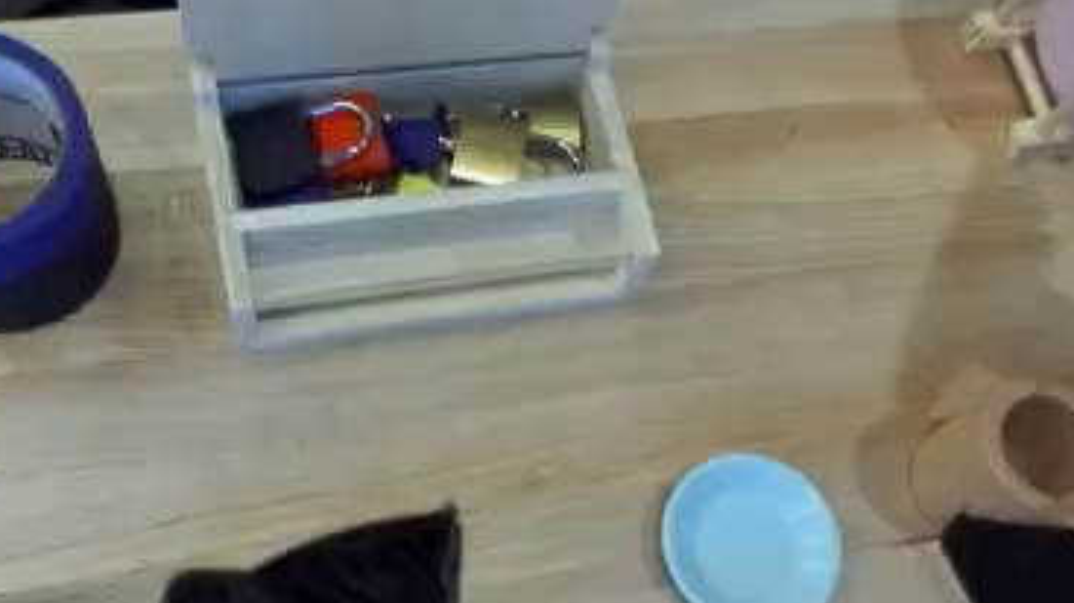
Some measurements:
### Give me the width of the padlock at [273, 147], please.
about 3 cm

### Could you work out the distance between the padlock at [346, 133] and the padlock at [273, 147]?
about 3 cm

